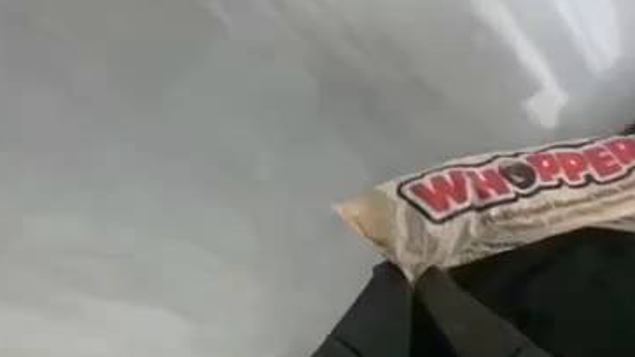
Relative to the camera, the spot at pixel column 296, row 221 is deeper than the spot at pixel column 359, row 310 by 7.4cm.
The camera sees the spot at pixel column 172, row 289 at a depth of 15.9cm.
The z-distance from the camera to the spot at pixel column 520, row 268 is 17.0cm.
The distance from the camera to the spot at pixel column 111, row 308 is 15.5cm.
The camera sees the spot at pixel column 95, row 305 at a depth of 15.2cm.
